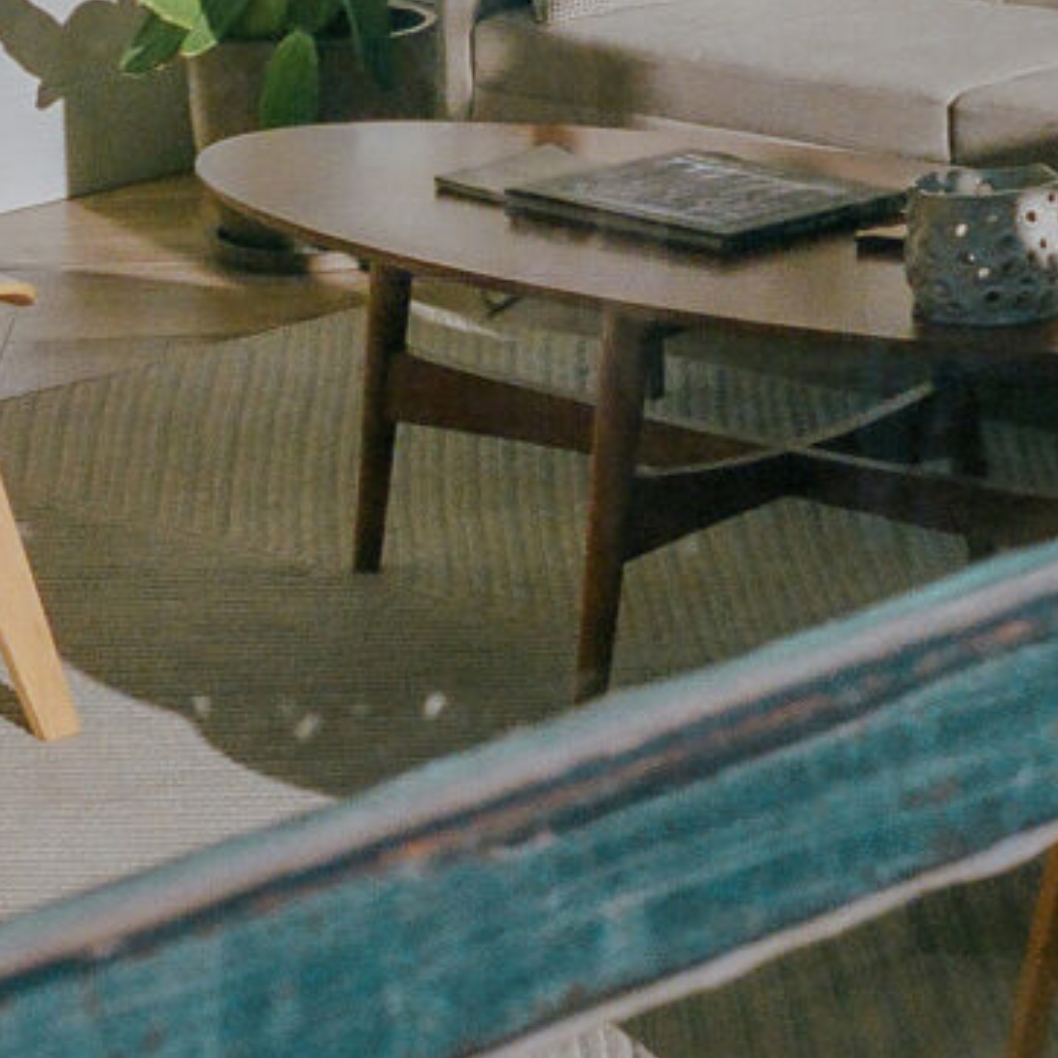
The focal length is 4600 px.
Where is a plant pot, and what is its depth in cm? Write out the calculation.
Position in the image: (336, 100)
Endpoints: (214, 220), (429, 10)
Apparent size = sqrt((429 - 214)^2 + (220 - 10)^2) = 301 px
Real size ≈ 32.1 cm
Depth = focal length * real size / apparent size = 4600 * 32.1 / 301 = 490.6 cm
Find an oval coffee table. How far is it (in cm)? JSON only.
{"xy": [706, 290], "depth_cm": 487.0}
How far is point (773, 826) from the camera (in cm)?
237.6
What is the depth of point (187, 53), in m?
4.323
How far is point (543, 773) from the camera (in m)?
2.343
